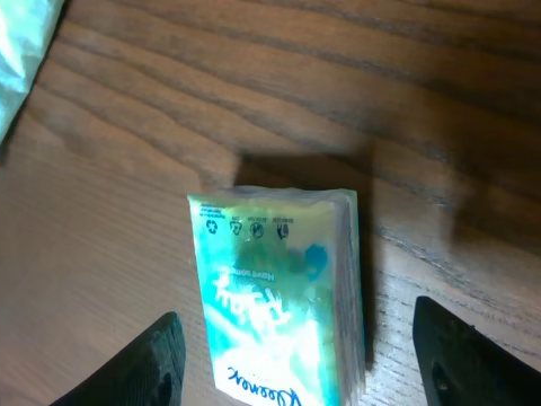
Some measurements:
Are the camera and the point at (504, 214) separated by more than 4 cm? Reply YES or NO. YES
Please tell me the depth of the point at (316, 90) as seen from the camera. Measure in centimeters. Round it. roughly 12 cm
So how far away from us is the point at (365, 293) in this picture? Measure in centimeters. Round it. roughly 13 cm
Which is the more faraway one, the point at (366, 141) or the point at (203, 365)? the point at (203, 365)
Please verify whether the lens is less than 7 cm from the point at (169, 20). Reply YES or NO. NO
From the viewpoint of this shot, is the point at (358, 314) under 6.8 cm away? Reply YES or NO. NO
